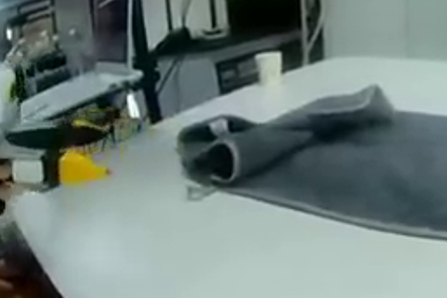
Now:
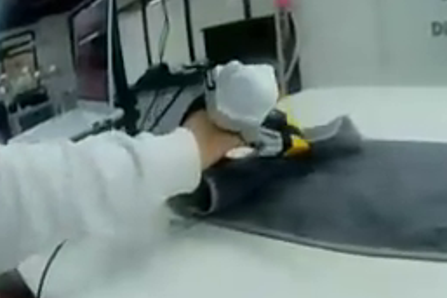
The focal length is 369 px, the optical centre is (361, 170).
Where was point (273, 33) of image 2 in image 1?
[298, 2]
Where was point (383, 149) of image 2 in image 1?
[415, 122]
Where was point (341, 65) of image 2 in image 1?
[366, 36]
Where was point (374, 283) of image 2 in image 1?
[405, 264]
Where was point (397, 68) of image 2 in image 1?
[423, 43]
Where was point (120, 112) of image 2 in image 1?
[139, 74]
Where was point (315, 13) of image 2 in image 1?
out of view
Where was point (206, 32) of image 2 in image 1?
out of view
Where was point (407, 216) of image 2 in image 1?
[440, 195]
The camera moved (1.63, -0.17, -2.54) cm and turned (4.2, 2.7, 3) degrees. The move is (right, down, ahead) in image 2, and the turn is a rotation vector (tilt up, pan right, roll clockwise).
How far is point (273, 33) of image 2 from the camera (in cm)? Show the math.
In image 1: (298, 2)
Lens distortion: too large to triangulate
Depth by eye ≈ 295.5 cm
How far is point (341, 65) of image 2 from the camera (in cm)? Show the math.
In image 1: (366, 36)
Lens distortion: too large to triangulate
Depth by eye ≈ 298.4 cm
